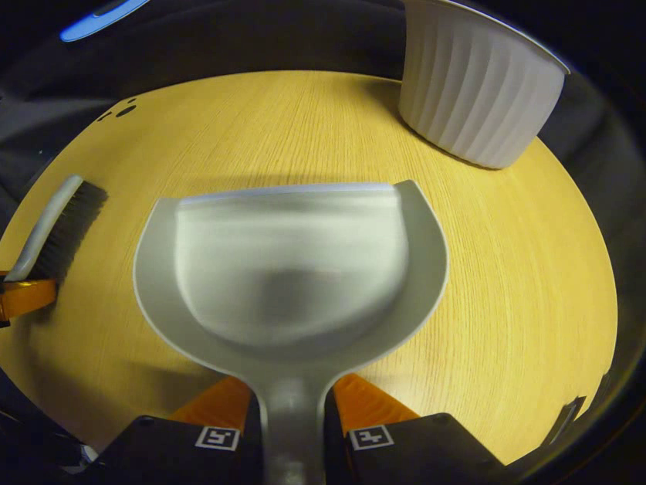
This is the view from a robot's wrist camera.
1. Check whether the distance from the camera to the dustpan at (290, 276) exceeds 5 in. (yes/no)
Yes.
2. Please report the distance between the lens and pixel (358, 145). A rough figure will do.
25 cm.
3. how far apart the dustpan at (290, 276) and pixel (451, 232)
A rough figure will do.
14 cm.
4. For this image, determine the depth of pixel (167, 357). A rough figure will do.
14 cm.
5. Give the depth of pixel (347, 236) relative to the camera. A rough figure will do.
17 cm.
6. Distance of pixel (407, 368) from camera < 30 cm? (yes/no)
Yes.
